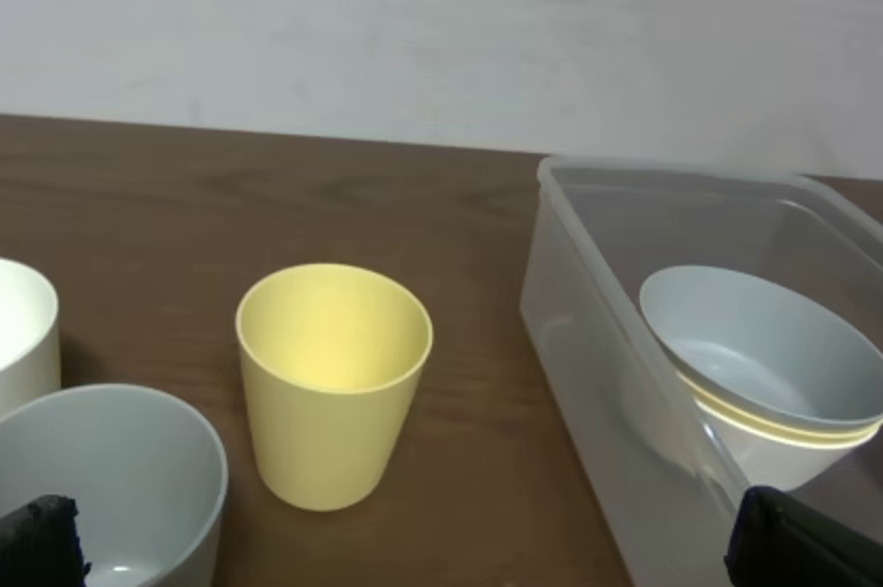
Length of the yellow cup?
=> Maybe 10.3 centimeters.
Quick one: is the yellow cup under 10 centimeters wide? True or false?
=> True.
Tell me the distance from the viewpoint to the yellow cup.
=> The camera is 30.2 centimeters from the yellow cup.
